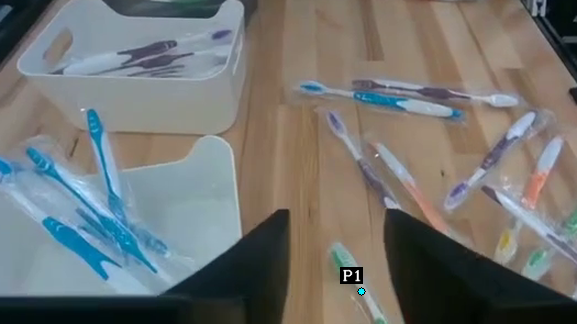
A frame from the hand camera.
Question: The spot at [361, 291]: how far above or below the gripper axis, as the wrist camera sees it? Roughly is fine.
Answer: down: 13 cm

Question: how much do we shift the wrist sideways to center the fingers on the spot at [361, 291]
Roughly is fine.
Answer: right: 3 cm

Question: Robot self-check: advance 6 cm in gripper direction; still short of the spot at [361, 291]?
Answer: yes

